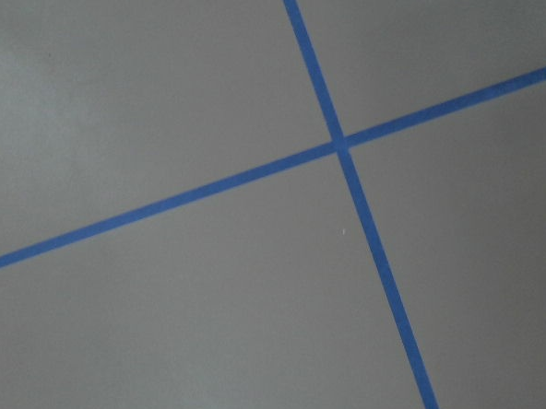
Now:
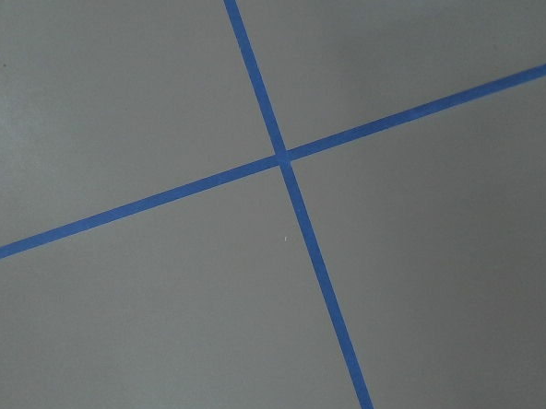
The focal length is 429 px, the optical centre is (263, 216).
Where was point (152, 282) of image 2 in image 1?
[202, 277]
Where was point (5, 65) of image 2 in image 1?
[50, 54]
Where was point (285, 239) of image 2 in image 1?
[343, 231]
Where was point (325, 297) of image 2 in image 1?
[387, 294]
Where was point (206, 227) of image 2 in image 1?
[258, 220]
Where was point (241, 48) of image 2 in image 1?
[294, 27]
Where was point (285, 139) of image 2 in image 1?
[343, 125]
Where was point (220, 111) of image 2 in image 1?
[272, 95]
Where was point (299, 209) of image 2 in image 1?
[358, 199]
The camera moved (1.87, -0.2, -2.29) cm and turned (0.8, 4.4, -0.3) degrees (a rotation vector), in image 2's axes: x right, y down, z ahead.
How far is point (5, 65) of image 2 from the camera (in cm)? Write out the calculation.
In image 1: (50, 54)
Lens distortion: small
Corrected for the turn = (50, 54) rotated by (-0.8, -4.4, 0.3) degrees = (9, 53)
Shift in y = 53 − 65 = -12 px
Pixels from centre = 53 − 216 = -163 px
Depth = (focal length × move down − pixels from centre × move ahead) ÷ shift = (429 × (-0.2) − (-163) × (-2.29)) ÷ (-12) = (-85.8 − 373.27) ÷ (-12) = -459.07 ÷ (-12) = 38.3 cm
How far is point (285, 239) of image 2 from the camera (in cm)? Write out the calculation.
In image 1: (343, 231)
Lens distortion: small
Corrected for the turn = (343, 231) rotated by (-0.8, -4.4, 0.3) degrees = (309, 237)
Shift in x = 309 − 285 = 24 px
Pixels from centre = 309 − 263 = 46 px
Depth = (focal length × move right − pixels from centre × move ahead) ÷ shift = (429 × 1.87 − 46 × (-2.29)) ÷ 24 = (802.23 − (-105.34)) ÷ 24 = 907.57 ÷ 24 = 37.8 cm
